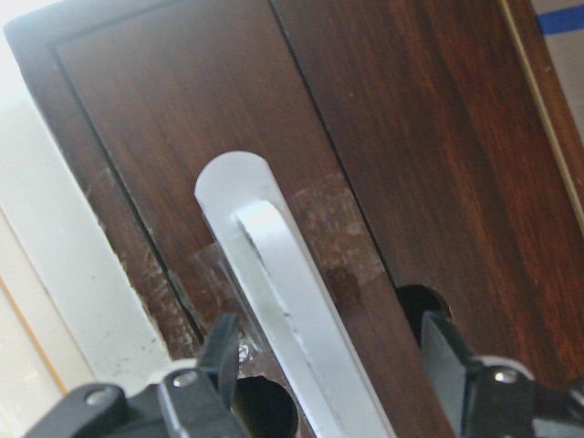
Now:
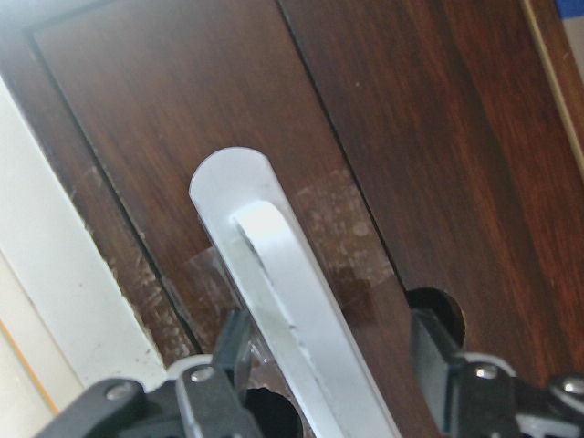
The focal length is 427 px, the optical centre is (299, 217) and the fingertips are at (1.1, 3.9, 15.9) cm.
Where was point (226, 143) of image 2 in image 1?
[229, 148]
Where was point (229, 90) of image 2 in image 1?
[232, 99]
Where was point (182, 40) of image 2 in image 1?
[190, 53]
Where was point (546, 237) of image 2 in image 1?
[529, 239]
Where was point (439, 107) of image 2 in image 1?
[428, 116]
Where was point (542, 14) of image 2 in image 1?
[525, 30]
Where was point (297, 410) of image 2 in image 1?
[292, 398]
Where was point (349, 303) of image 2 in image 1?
[341, 298]
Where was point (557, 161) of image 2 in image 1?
[540, 168]
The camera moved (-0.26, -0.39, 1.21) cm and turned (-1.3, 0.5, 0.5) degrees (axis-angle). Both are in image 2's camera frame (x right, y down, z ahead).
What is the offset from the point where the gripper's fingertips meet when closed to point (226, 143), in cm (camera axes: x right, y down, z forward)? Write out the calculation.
Match in image 1: (229, 148)
Lens distortion: small
With the camera's turn undone = (229, 148) rotated by (1.3, -0.5, -0.5) degrees = (224, 139)
Parallax in y = 139 - 143 = -4 px, too small to triangulate
Depth by eye ≈ 14.9 cm
Right of the camera = (x - centre x) × depth / focal length = (226 - 299) × 14.9 / 427 = -2.5 cm
Down from the camera = (y - centre y) × depth / focal length = (143 - 217) × 14.9 / 427 = -2.6 cm
Offset = (right, down, depth) - fingertips = (-2.5, -2.6, 14.9) - (1.1, 3.9, 15.9) = (-3.6, -6.5, -1.0) cm
Between the fingers? no
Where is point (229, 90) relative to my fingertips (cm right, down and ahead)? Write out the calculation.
Match in image 1: (232, 99)
Lens distortion: small
With the camera's turn undone = (232, 99) rotated by (1.3, -0.5, -0.5) degrees = (227, 89)
Parallax in x = 227 - 229 = -2 px, too small to triangulate
Depth by eye ≈ 14.9 cm
Right of the camera = (x - centre x) × depth / focal length = (229 - 299) × 14.9 / 427 = -2.4 cm
Down from the camera = (y - centre y) × depth / focal length = (90 - 217) × 14.9 / 427 = -4.4 cm
Offset = (right, down, depth) - fingertips = (-2.4, -4.4, 14.9) - (1.1, 3.9, 15.9) = (-3.5, -8.3, -1.0) cm
Between the fingers? no
